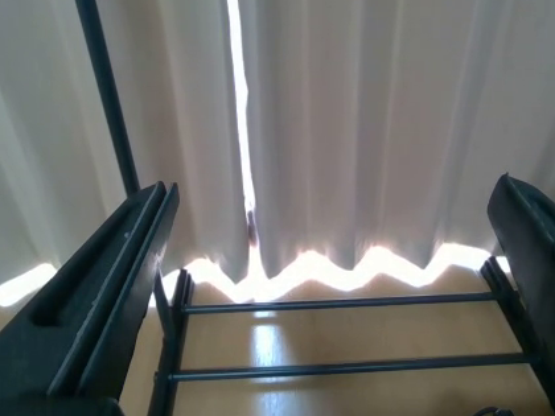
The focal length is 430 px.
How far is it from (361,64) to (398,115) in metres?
0.15

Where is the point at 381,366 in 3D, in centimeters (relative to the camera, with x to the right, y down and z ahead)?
(21.1, 32.1, 86.3)

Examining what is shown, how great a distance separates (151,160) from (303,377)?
0.53 m

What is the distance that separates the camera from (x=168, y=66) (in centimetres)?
79.8

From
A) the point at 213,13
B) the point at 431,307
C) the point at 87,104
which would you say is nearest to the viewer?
the point at 213,13

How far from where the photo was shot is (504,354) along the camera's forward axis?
86.0cm

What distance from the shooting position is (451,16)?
71.6cm

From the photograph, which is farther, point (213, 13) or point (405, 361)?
point (405, 361)

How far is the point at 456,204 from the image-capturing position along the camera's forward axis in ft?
3.23

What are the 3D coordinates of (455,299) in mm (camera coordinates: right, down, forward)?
(412, 211, 979)

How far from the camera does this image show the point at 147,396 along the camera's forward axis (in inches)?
32.98

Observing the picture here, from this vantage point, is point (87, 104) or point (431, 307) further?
point (431, 307)

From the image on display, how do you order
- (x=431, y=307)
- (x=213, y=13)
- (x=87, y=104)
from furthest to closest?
(x=431, y=307) → (x=87, y=104) → (x=213, y=13)

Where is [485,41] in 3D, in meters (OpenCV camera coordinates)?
(0.369, -0.296, 0.748)

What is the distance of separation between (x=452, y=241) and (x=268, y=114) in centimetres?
57.4

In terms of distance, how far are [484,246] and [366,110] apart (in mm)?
504

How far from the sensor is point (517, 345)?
882mm

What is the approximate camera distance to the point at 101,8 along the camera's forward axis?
27.19 inches

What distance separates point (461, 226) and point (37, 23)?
95.2 centimetres

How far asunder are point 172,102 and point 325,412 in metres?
0.66

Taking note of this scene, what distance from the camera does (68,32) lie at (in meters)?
0.72

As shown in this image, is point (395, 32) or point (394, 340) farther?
point (394, 340)

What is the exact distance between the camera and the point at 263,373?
0.86m
